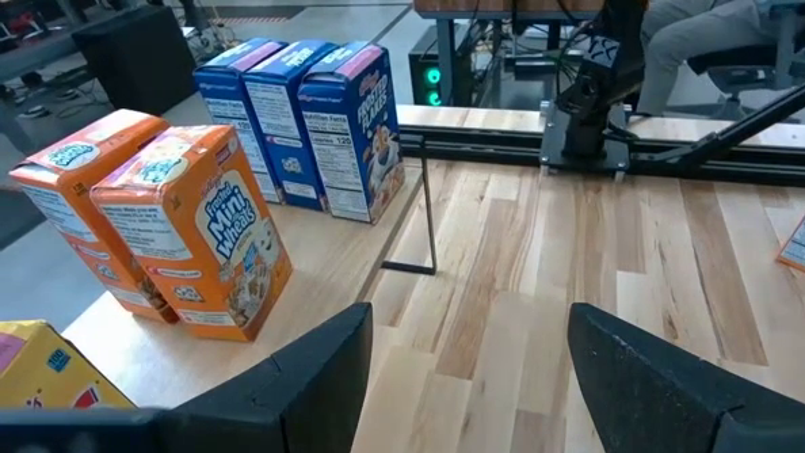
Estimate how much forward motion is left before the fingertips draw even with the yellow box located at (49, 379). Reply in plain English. The remaining forward travel before the fingers are even with the yellow box located at (49, 379) is 3.1 centimeters.
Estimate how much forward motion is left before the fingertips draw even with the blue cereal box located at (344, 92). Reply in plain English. The remaining forward travel before the fingers are even with the blue cereal box located at (344, 92) is 21.3 centimeters.
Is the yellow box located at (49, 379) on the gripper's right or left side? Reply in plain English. For alignment with the yellow box located at (49, 379), the direction of travel is left.
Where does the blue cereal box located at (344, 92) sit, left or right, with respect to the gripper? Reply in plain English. With respect to the fingers, the blue cereal box located at (344, 92) is located on the left.
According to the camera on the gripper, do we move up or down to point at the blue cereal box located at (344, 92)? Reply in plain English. In the wrist camera frame, the gripper points at the blue cereal box located at (344, 92) by going up.
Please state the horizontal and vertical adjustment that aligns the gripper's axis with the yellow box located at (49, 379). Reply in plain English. In the gripper's frame, pointing the fingers straight at the yellow box located at (49, 379) calls for a shift of 14.7 centimeters left and 4.1 centimeters down.
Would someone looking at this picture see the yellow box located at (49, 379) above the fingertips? No.
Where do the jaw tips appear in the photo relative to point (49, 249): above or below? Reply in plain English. In the photo, the jaw tips are below point (49, 249).
